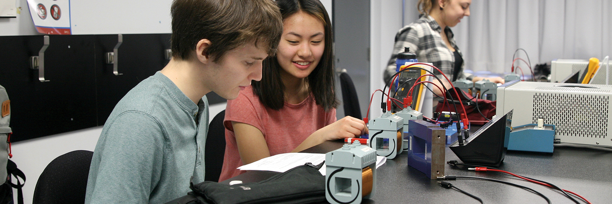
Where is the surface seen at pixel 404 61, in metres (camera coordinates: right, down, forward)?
(0.38, -0.15, 1.69)

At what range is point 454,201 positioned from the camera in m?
0.79

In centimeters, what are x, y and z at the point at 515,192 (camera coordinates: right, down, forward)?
(41, 18, 85)

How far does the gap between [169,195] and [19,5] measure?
1.40 meters

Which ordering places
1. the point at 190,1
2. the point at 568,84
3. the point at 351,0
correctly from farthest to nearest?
the point at 351,0 > the point at 568,84 > the point at 190,1

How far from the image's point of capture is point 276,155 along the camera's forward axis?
1134 mm

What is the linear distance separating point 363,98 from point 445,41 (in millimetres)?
1613

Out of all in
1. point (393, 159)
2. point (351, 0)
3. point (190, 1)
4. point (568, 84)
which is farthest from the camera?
point (351, 0)

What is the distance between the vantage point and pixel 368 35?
13.8 feet

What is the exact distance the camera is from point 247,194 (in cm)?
69

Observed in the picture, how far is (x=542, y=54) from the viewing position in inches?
153

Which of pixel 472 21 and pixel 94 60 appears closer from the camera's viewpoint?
pixel 94 60

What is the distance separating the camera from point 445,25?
2.77 m

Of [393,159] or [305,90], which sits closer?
[393,159]

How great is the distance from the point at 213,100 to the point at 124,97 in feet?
6.13

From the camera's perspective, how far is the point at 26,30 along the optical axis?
1.84 meters

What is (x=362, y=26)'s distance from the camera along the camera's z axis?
4152mm

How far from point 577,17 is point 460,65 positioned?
177 centimetres

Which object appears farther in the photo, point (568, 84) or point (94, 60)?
point (94, 60)

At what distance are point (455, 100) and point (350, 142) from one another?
1.07m

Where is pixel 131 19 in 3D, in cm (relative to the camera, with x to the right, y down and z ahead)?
(-91, -43, 228)

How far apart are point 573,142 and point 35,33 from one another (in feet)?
6.82

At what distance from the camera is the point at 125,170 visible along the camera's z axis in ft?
2.60
